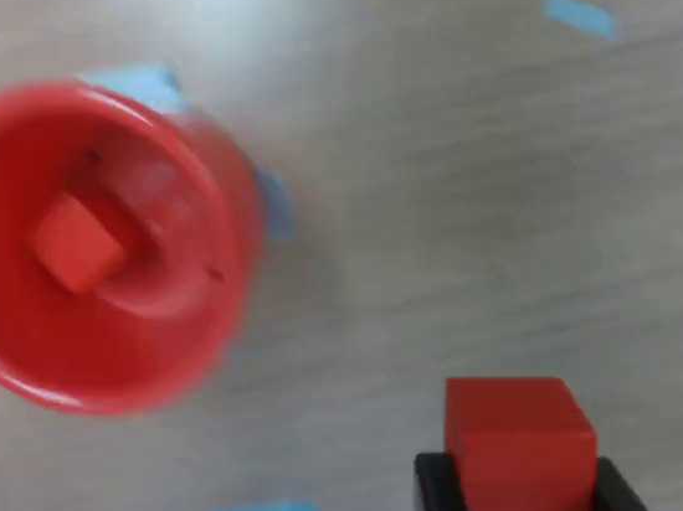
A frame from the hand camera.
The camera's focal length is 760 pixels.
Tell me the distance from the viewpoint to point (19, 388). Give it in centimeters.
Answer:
around 22.7 cm
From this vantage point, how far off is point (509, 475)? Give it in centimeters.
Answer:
around 14.3 cm
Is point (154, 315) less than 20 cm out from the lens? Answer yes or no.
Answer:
no
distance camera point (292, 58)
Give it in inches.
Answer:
around 10.7 in
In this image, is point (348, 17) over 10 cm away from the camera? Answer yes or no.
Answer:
yes
